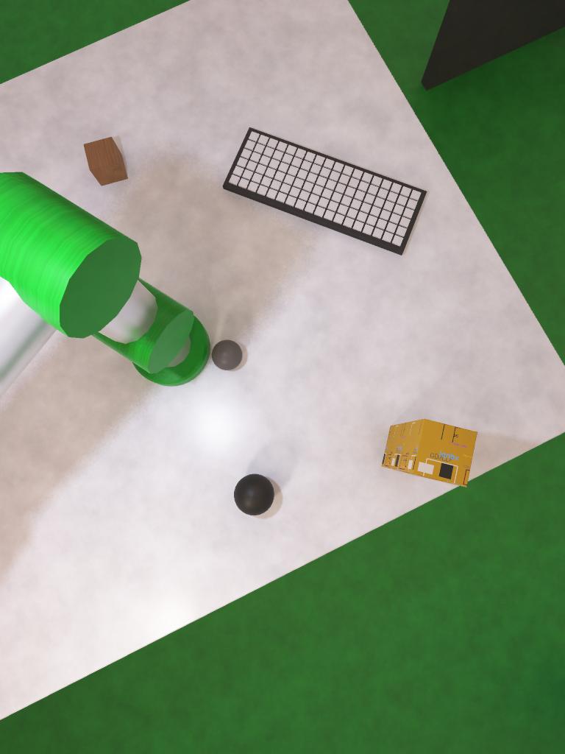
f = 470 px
<question>60 cm — is the keyboard at 325,191 closer than that to the camera?
A) Yes B) No</question>
<answer>B)</answer>
<question>The box at 430,451 vs the ball at 226,355, which is nearer the lens?
A) the box B) the ball</question>
<answer>A)</answer>
<question>Tell me which of the surface at 25,289 and the surface at 283,163 is more distant from the lens.
A) the surface at 25,289 B) the surface at 283,163</question>
<answer>B)</answer>
<question>depth from camera for the surface at 58,336
A) 85.2 cm B) 45.8 cm</question>
<answer>A)</answer>
<question>Can you tell how far the surface at 55,182 is from the camera?
A) 89.7 cm B) 63.8 cm C) 32.3 cm D) 45.4 cm</question>
<answer>A)</answer>
<question>Along the viewing direction, how far away is the surface at 288,155?
A) 87.6 cm B) 609.3 cm C) 167.3 cm D) 319.2 cm</question>
<answer>A)</answer>
